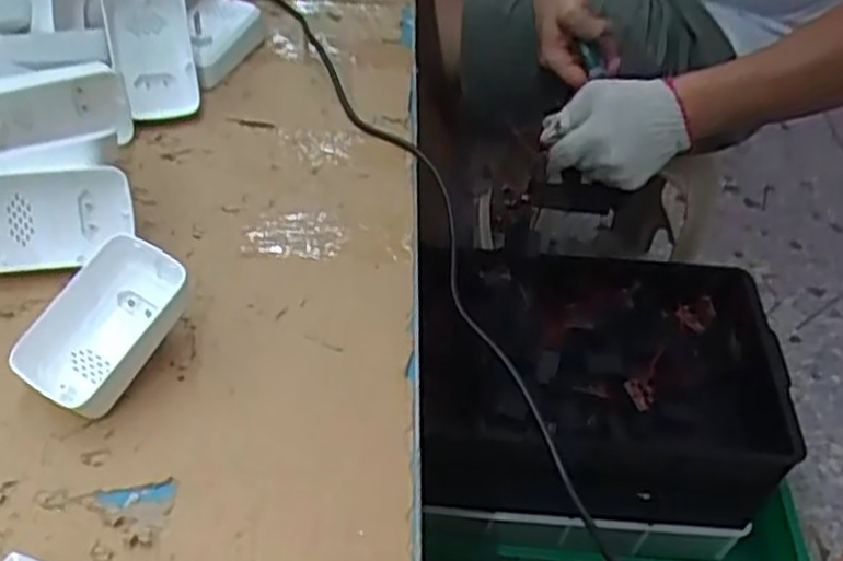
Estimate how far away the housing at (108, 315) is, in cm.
46.0
